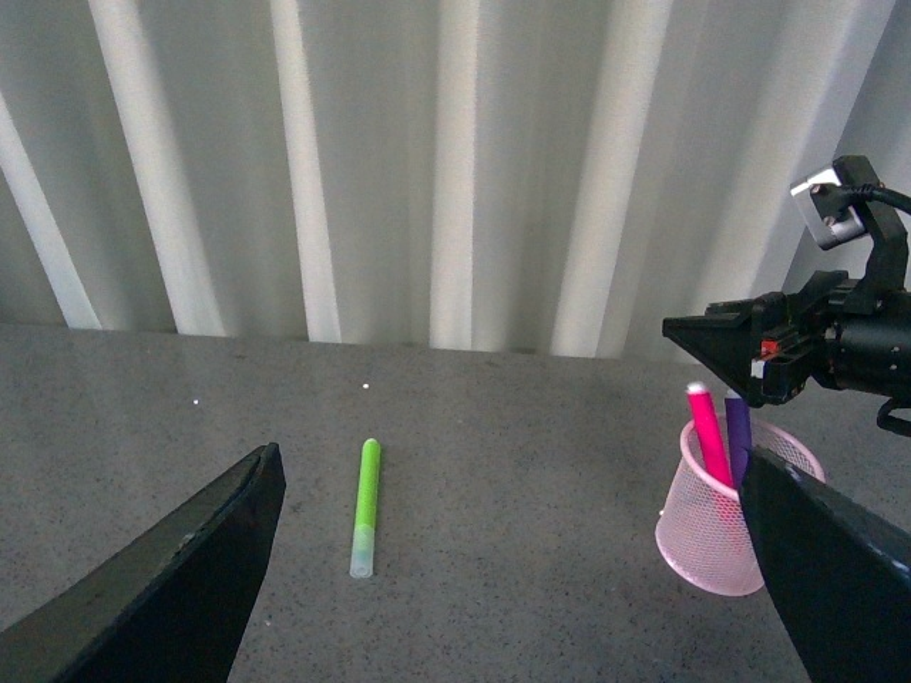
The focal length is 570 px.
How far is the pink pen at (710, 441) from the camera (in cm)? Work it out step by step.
Physical span ≈ 6.7 cm
Endpoints: (695, 383), (721, 482)
Apparent span = sqrt((721 - 695)^2 + (482 - 383)^2) = 102 px
Distance from the camera = focal length * physical span / apparent span = 570 * 6.7 / 102 = 37.4 cm
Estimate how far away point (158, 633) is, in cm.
6.5
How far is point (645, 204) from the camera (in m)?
0.58
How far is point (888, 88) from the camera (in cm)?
53.5
